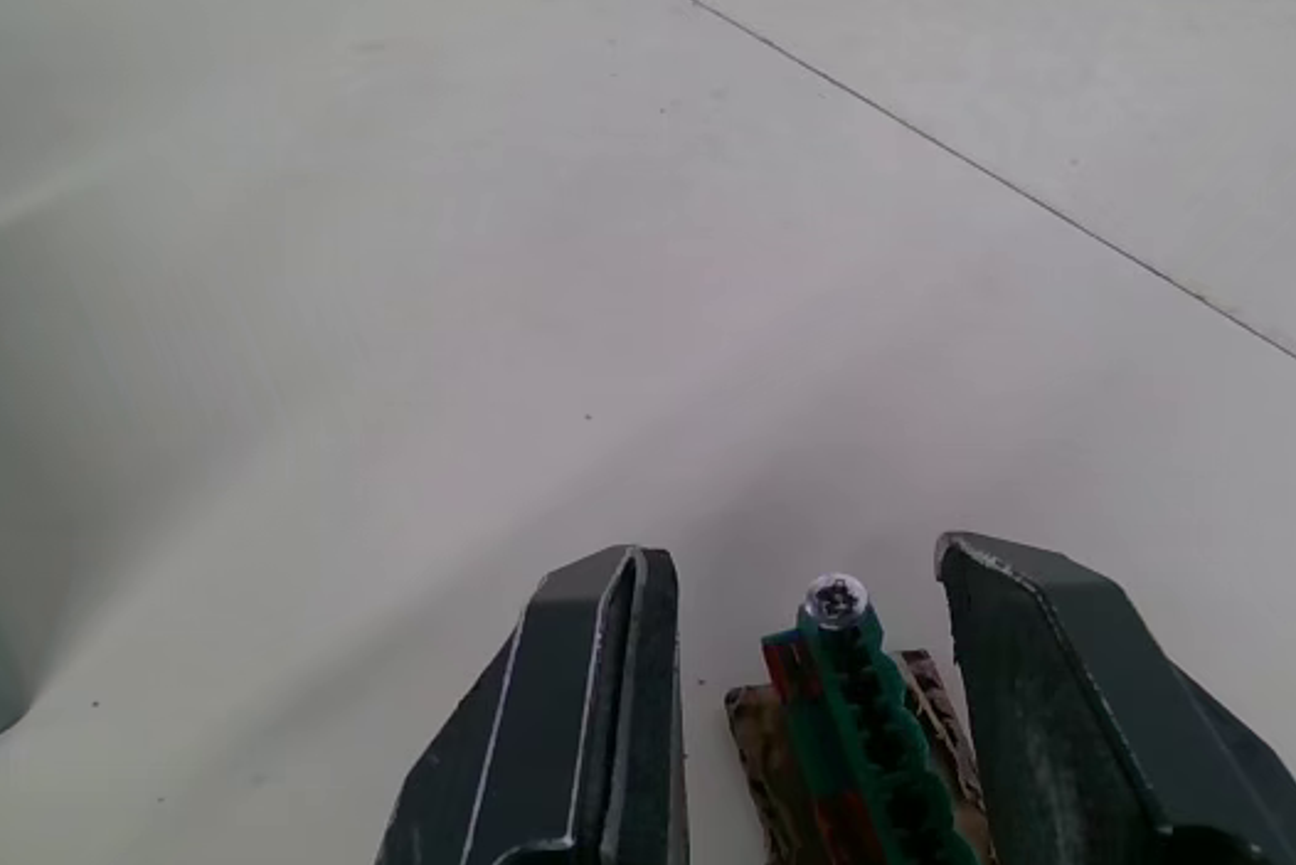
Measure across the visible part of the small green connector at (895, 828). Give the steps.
Real span ~ 1.4 cm
Edges: (831, 855), (949, 806)
Span in pixels = sqrt((949 - 831)**2 + (855 - 806)**2) = 128 px
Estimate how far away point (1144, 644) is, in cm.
7.0
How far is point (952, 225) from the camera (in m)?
0.17
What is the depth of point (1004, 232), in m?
0.17
